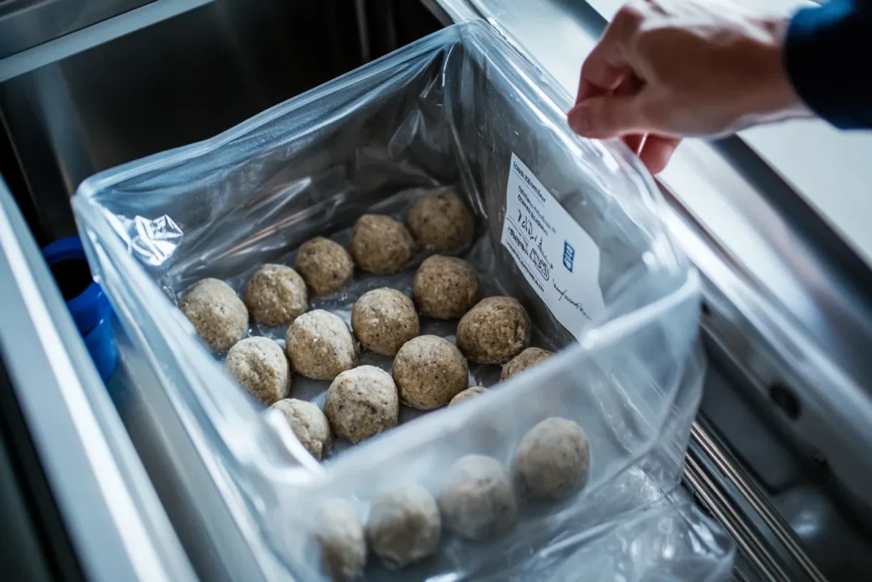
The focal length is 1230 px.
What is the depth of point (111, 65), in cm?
73.4
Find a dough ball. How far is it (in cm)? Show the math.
Location: (478, 498)
Opposite edges: (470, 455), (485, 539)
Apparent span = √((485 − 470)² + (539 − 455)²) = 85 px
Real span ≈ 4.2 cm
Depth = focal length × real span ÷ apparent span = 1230 × 4.2 ÷ 85 = 60.8 cm
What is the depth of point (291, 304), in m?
0.746
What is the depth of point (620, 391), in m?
0.618
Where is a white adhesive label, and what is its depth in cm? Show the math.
Location: (552, 250)
Opposite edges: (512, 153), (587, 323)
Apparent span = √((587 − 512)² + (323 − 153)²) = 186 px
Real span ≈ 10.3 cm
Depth = focal length × real span ÷ apparent span = 1230 × 10.3 ÷ 186 = 68.1 cm
